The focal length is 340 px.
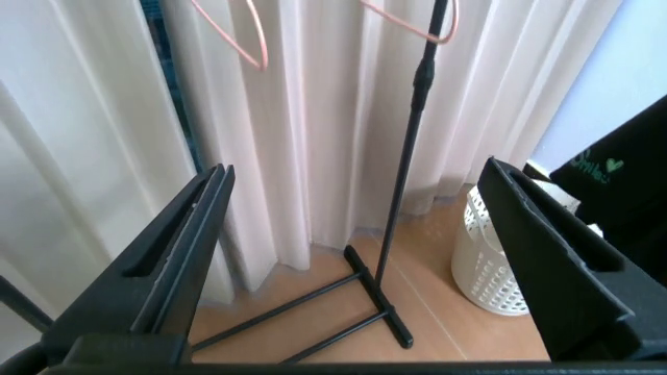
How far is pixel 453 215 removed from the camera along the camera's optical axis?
1.462 meters

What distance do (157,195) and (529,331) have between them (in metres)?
1.188

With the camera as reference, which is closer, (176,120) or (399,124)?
(176,120)

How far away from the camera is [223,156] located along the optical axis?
2.409ft

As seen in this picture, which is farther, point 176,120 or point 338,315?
point 338,315

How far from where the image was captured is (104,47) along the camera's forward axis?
543mm

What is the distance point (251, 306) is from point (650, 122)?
1084 mm

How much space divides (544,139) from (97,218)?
162.7 centimetres

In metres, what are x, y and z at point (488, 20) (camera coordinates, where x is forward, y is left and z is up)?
(0.857, -0.401, 0.419)

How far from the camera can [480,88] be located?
3.509 feet

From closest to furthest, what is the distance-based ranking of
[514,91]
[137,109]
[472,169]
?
[137,109], [514,91], [472,169]

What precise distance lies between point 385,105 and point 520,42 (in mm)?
463

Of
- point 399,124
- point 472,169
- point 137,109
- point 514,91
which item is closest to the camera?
point 137,109

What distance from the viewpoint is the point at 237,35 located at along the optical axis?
2.124 feet

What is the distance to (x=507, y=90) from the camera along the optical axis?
45.36 inches

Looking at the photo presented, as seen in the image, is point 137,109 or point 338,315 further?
point 338,315

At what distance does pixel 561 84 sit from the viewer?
4.162 feet

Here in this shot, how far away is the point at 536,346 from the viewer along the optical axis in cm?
107.1

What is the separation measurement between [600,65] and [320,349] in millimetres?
1368

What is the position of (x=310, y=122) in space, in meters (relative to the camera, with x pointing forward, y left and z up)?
(0.897, 0.051, 0.168)

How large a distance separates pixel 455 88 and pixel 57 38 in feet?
3.020

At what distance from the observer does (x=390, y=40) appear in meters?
0.834

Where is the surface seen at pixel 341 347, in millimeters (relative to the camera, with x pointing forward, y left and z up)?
(1050, -37, -498)
